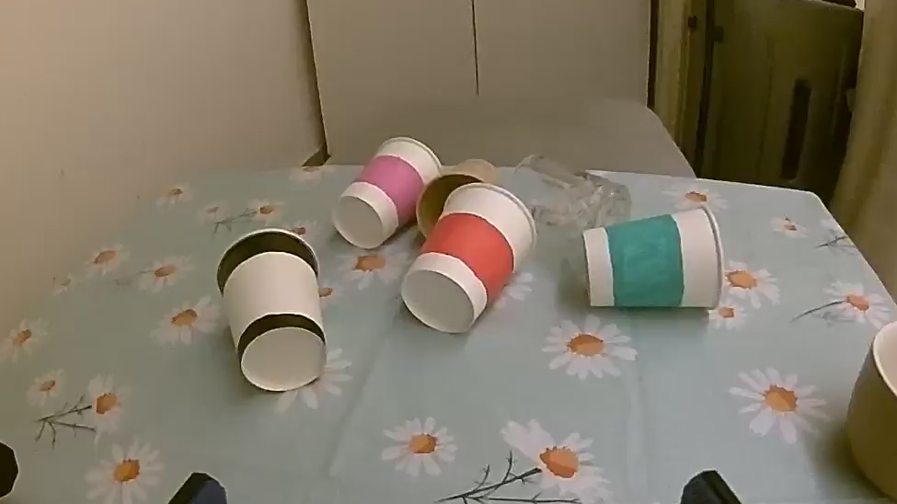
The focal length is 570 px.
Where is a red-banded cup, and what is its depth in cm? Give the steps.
Position in the image: (484, 234)
Opposite edges: (433, 327), (507, 190)
Size in the image = sqrt((507 - 433)^2 + (327 - 190)^2) = 156 px
True size ≈ 11.1 cm
Depth = focal length * true size / size in the image = 570 * 11.1 / 156 = 40.6 cm
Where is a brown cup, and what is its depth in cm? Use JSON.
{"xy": [468, 172], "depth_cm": 43.5}
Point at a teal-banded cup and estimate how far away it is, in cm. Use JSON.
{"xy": [658, 259], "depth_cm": 34.9}
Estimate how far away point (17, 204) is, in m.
0.676
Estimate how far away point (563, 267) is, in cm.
44.0
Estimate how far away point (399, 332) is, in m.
0.388
